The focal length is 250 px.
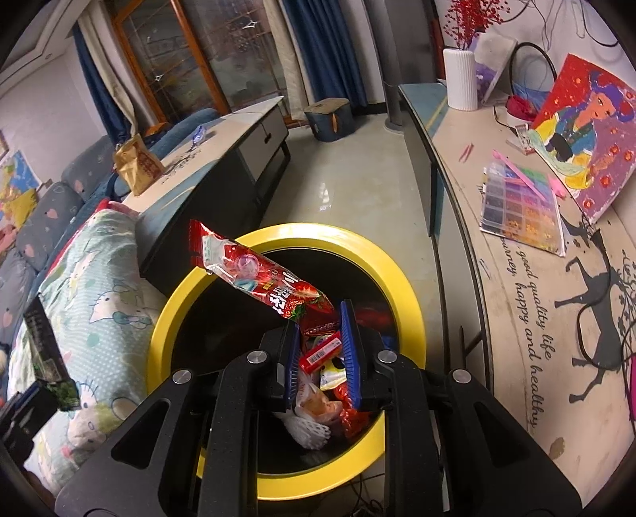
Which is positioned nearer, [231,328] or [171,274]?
[231,328]

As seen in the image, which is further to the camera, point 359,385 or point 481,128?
point 481,128

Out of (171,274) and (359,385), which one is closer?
(359,385)

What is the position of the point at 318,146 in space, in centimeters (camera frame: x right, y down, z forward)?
(0.7, -72.5, 154.6)

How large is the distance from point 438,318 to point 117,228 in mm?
858

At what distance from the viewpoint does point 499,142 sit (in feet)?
1.31

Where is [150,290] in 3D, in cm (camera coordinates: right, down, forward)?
(-40.9, 9.0, 49.3)

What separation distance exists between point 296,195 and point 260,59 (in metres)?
1.54

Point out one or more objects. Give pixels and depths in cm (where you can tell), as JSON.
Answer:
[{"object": "sofa", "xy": [44, 207]}, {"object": "red strawberry snack wrapper", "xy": [258, 280], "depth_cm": 12.0}]

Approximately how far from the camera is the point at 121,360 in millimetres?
160

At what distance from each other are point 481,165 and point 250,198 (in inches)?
36.35

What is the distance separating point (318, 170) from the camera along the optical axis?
1.33 metres

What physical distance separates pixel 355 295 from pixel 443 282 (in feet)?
1.24

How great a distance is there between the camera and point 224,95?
192.1 cm

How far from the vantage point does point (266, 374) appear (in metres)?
0.07

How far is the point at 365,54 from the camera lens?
1329 millimetres

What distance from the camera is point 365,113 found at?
1.67 m

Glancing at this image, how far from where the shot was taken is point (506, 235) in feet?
0.83
